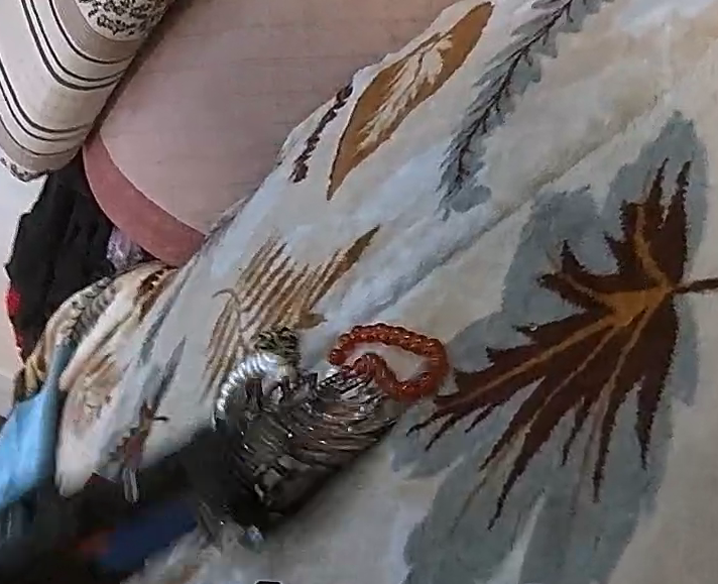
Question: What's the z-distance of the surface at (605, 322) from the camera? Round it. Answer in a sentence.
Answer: In this image, the depth of the surface at (605, 322) is roughly 17 centimeters.

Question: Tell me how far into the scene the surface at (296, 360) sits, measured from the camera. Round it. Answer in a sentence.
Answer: The camera is separated from the surface at (296, 360) by 29 centimeters.

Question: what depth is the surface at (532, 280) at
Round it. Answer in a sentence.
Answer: From the viewpoint of this photo, the surface at (532, 280) is 20 centimeters away.

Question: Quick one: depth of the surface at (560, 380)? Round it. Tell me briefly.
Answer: The surface at (560, 380) sits 17 centimeters from the camera.

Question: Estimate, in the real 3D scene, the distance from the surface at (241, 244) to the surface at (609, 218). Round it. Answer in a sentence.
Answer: A straight line from the surface at (241, 244) to the surface at (609, 218) would be 34 centimeters long.

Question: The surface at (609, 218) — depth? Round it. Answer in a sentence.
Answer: The camera sees the surface at (609, 218) at a depth of 19 centimeters.

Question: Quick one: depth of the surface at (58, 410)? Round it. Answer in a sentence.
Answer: The distance from the camera to the surface at (58, 410) is 70 centimeters.

